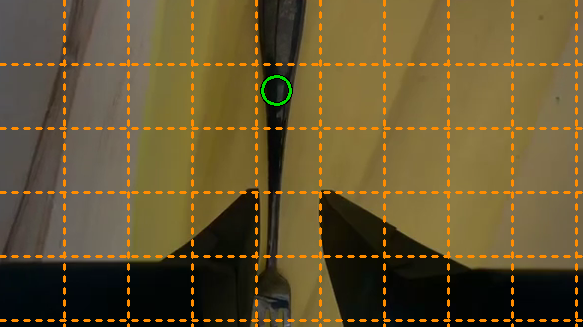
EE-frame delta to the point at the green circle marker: 0.007 m left, 0.033 m up and 0.044 m forward
